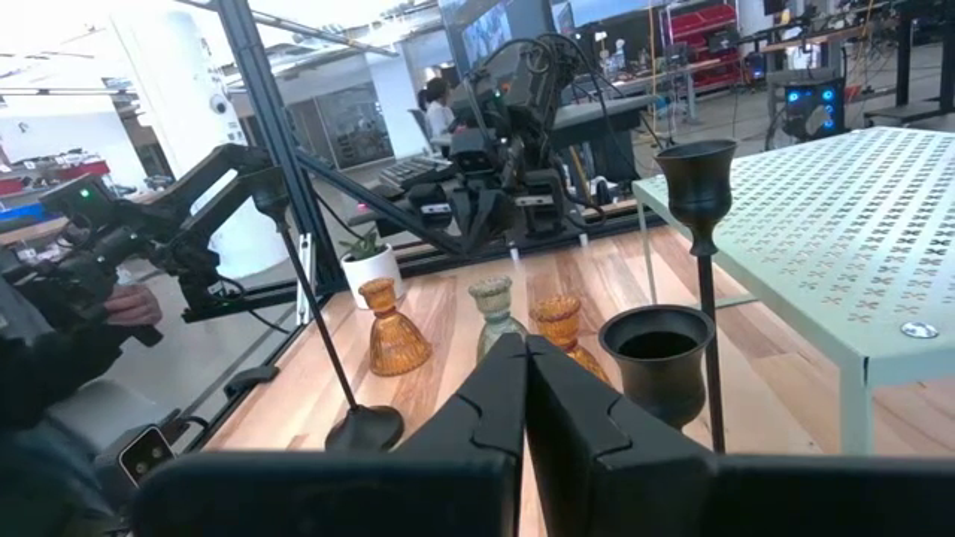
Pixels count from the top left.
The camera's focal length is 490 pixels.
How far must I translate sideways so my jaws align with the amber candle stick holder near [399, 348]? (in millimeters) I'd say 92 millimeters left.
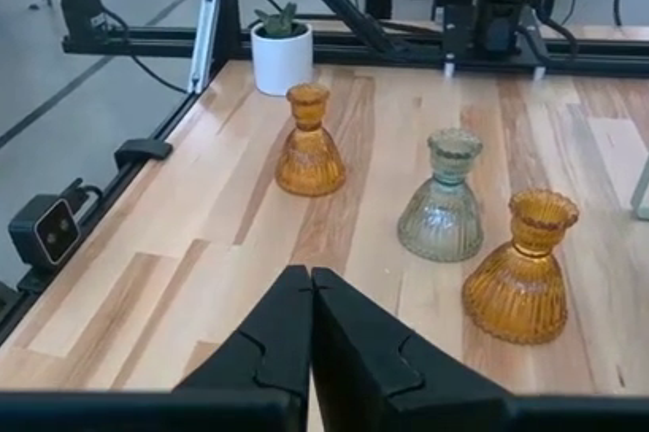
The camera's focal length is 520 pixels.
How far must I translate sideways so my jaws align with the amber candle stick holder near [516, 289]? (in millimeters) I'd say 154 millimeters right.
